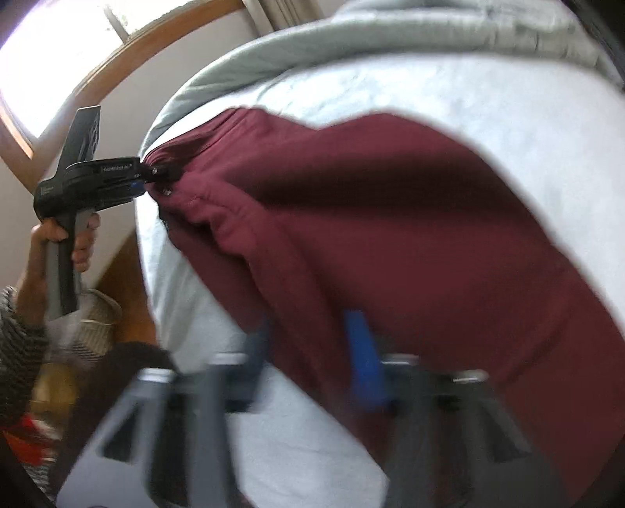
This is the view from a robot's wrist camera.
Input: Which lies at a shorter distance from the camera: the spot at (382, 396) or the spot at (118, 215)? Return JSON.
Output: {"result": "spot at (382, 396)"}
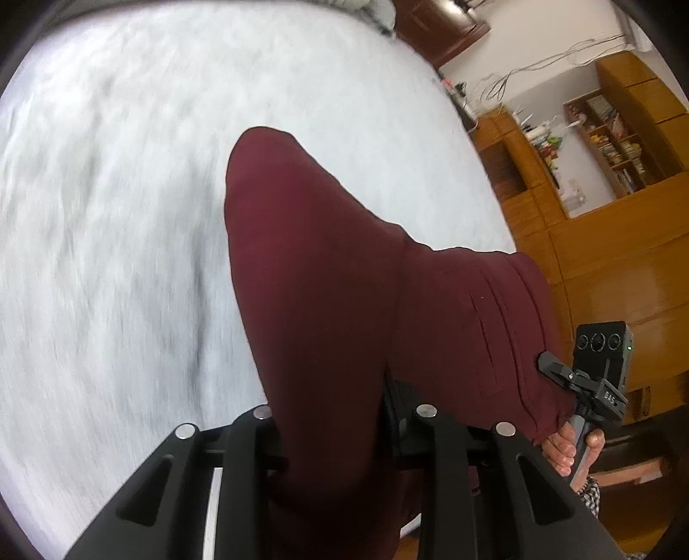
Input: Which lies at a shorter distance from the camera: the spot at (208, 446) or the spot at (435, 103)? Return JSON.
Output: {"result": "spot at (208, 446)"}
